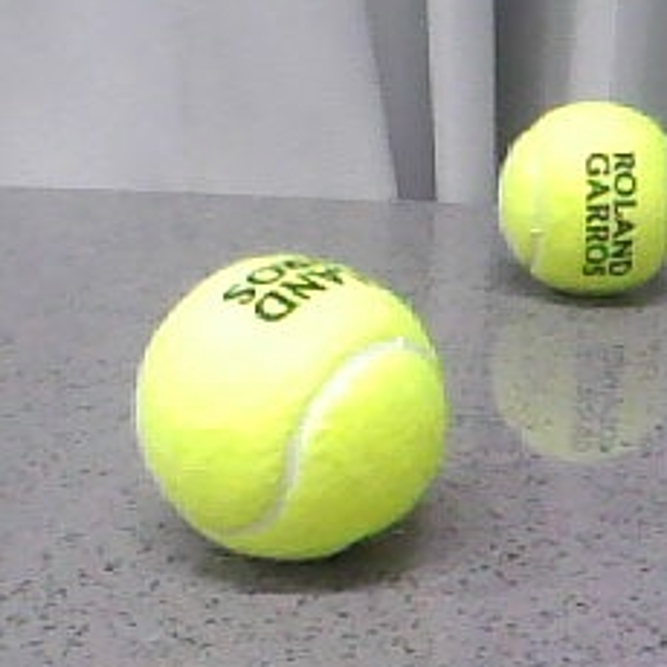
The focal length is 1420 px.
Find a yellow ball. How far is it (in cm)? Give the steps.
Location: (291, 413)
Edge pixels: (152, 474), (427, 337)
Size in pixels = √((427 - 152)² + (474 - 337)²) = 307 px
Real size ≈ 6.6 cm
Distance from the camera = focal length × real size / size in pixels = 1420 × 6.6 / 307 = 30.5 cm
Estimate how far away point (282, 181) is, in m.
0.639
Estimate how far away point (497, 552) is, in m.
0.336
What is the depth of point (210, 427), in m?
0.291
